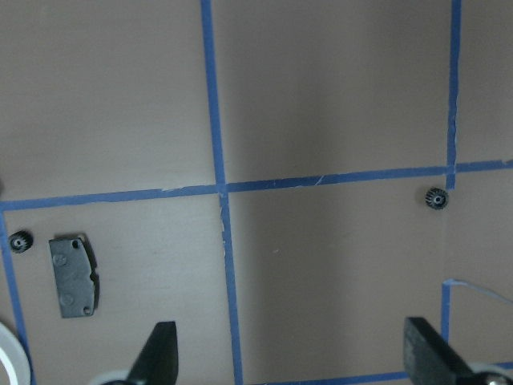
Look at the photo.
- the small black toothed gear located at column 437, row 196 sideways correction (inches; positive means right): 6.9
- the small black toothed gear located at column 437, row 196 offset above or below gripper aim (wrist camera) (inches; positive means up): 1.2
